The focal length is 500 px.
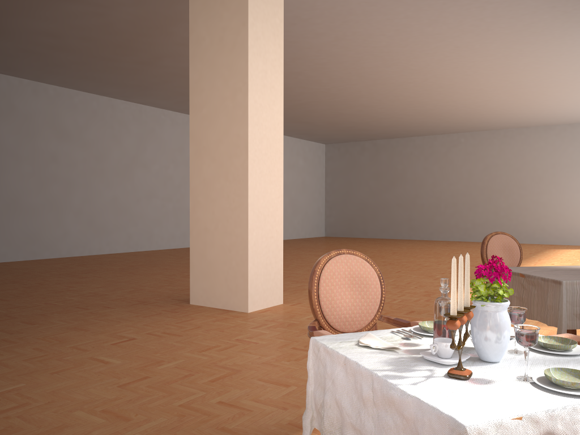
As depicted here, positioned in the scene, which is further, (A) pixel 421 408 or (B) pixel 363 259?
(B) pixel 363 259

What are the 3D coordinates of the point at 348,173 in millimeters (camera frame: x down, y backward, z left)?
(-2109, -21177, -2448)

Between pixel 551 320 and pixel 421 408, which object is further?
pixel 551 320

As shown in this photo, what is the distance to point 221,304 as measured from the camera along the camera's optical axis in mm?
5687

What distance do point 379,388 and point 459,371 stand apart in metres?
0.21

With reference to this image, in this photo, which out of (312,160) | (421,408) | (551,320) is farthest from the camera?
(312,160)

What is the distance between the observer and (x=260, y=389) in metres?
3.12

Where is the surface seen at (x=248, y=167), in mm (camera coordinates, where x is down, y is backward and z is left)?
(-602, -5432, 450)

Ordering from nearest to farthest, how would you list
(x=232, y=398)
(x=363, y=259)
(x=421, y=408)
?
1. (x=421, y=408)
2. (x=363, y=259)
3. (x=232, y=398)

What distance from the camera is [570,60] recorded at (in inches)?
379

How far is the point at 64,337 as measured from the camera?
14.4 feet

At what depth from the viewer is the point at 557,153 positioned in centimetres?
1672

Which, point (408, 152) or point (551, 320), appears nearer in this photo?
point (551, 320)

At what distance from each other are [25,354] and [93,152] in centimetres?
950

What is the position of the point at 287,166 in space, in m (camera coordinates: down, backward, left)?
(-2.20, -19.44, 0.10)

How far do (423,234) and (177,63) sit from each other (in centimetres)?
1255

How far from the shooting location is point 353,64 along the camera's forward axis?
988 centimetres

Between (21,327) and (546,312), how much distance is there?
4490 millimetres

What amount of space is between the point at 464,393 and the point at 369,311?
1144 mm

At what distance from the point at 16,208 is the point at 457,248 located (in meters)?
11.7

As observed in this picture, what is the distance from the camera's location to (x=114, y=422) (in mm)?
2637

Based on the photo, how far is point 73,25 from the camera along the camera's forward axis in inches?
309

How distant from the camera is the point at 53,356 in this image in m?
3.82
